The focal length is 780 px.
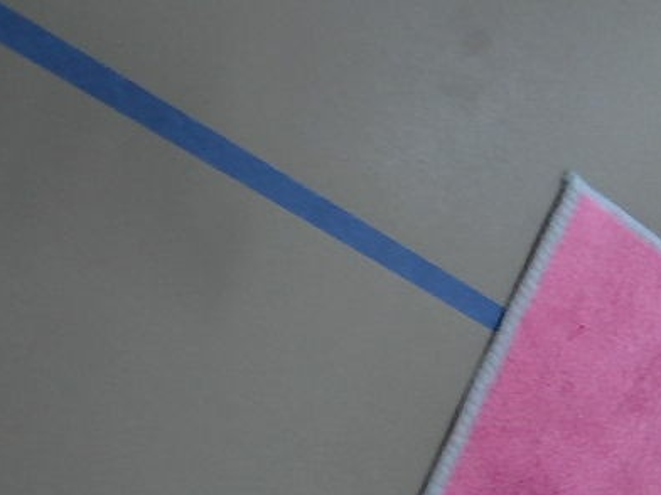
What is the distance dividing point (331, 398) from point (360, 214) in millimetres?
63

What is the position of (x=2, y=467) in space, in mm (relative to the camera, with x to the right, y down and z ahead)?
(-91, 61, 217)

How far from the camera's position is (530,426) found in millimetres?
291

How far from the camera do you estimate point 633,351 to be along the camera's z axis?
316mm

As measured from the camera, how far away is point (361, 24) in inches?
10.79

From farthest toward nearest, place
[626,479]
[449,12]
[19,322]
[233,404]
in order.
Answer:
[626,479] > [449,12] > [233,404] > [19,322]

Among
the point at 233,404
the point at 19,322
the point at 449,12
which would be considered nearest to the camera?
the point at 19,322

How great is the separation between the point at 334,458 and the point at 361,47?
14.1 cm

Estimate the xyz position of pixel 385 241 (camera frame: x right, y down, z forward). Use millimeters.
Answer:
(19, -2, 272)

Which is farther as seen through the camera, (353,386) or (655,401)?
(655,401)

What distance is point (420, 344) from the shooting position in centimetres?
27.7

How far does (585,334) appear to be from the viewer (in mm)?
307

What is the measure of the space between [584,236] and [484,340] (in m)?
0.061

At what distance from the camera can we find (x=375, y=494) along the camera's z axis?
26.5 cm

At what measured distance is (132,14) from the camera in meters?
0.240

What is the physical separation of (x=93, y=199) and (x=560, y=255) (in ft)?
0.573

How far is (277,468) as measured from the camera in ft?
0.822

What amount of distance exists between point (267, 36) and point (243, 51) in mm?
10

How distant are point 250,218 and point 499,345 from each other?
0.106 metres

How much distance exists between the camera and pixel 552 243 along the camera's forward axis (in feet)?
0.989

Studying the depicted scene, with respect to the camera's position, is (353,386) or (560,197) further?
(560,197)

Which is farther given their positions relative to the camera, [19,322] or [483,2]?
[483,2]

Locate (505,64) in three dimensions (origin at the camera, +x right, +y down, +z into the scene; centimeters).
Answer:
(6.6, -6.9, 29.9)
